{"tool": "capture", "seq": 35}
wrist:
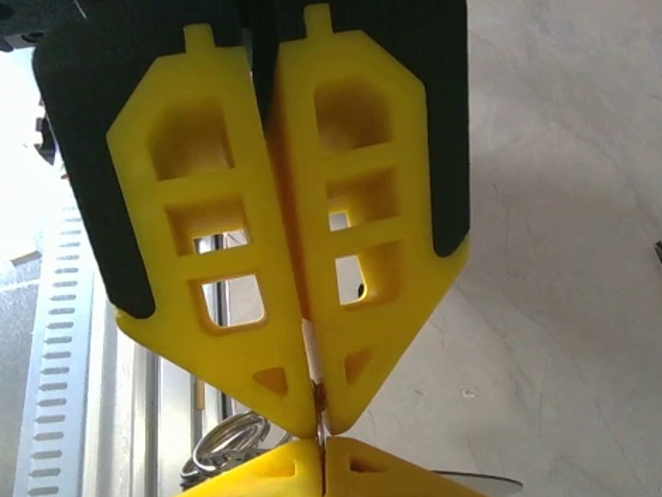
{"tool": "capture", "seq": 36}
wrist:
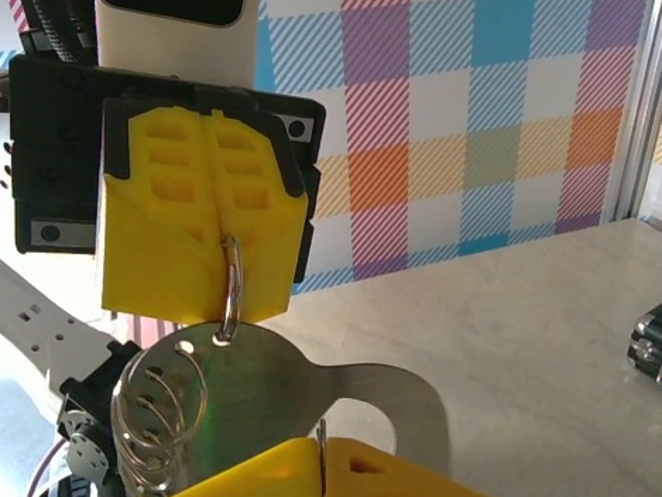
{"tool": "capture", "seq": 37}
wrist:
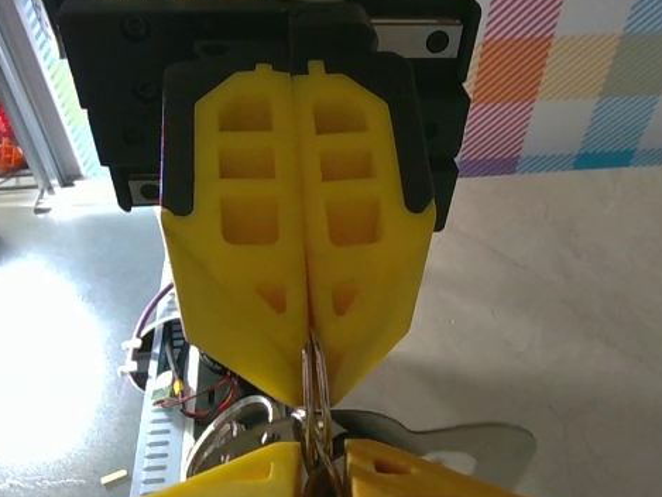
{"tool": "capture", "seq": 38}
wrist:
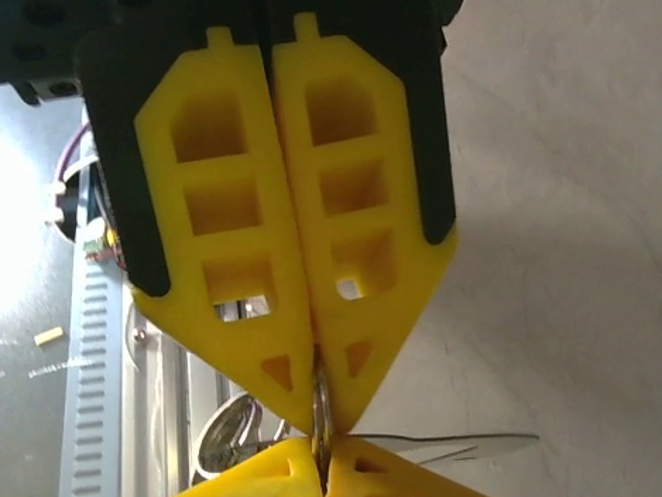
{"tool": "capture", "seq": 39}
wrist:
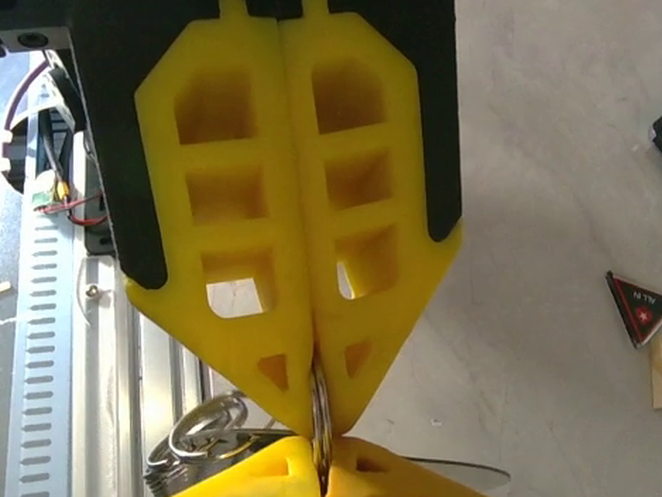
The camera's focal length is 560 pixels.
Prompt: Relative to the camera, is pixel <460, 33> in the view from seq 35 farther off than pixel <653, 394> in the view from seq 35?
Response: Nope

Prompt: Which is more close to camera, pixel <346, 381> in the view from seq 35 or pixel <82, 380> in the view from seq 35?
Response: Pixel <346, 381> in the view from seq 35

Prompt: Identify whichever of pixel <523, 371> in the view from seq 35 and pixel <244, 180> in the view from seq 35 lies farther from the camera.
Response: Pixel <523, 371> in the view from seq 35

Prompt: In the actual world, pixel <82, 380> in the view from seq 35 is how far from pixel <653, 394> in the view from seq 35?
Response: 15.9 inches

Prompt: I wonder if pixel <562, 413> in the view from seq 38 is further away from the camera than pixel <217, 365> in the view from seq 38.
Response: Yep

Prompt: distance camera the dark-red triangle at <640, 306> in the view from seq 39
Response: 18.8 inches

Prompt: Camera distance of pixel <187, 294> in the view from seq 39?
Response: 2.9 inches

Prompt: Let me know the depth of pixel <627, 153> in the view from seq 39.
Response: 22.0 inches

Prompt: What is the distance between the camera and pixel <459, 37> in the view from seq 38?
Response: 23.8 inches

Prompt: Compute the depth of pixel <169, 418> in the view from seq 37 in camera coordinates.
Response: 19.1 inches

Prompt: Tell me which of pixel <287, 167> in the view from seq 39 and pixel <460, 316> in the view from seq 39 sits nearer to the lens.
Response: Pixel <287, 167> in the view from seq 39

